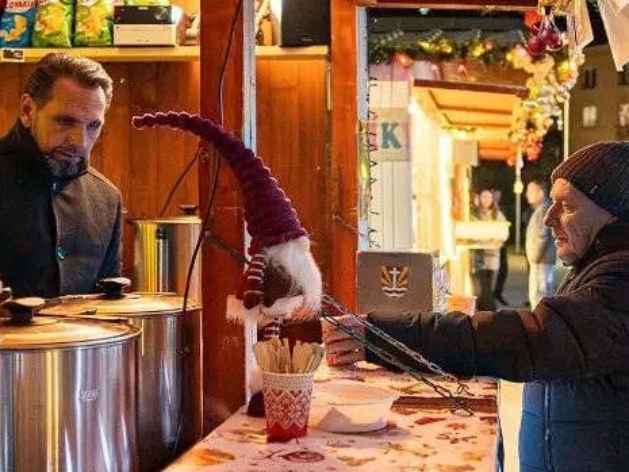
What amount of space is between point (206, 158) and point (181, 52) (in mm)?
3167

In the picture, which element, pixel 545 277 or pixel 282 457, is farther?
pixel 545 277

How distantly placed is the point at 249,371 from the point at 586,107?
6231 cm

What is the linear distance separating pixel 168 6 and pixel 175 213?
1.34 m

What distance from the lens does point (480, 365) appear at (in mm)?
2967

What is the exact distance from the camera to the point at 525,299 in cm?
2179

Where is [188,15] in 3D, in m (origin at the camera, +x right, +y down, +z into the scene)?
(-0.83, -1.47, 6.58)

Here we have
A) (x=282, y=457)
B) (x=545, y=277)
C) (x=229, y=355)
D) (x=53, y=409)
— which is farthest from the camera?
(x=545, y=277)

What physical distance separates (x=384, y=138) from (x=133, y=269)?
3995 mm

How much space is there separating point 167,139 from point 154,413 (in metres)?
4.16

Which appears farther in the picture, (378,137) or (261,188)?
(378,137)

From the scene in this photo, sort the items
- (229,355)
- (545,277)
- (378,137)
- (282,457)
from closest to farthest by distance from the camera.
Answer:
(282,457), (229,355), (378,137), (545,277)

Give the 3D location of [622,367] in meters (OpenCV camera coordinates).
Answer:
(0.96, 0.41, 3.06)

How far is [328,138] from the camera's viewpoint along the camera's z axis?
6.50 m

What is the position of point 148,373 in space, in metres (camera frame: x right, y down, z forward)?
(-0.42, 0.35, 2.60)

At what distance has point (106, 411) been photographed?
7.06ft

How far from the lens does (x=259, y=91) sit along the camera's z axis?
6.61 meters

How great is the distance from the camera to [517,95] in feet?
38.2

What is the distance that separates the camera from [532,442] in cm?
340

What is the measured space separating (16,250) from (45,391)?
2316 millimetres

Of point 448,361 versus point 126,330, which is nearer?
point 126,330

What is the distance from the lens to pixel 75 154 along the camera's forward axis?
4260 mm

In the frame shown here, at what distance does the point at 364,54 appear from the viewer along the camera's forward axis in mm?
6794
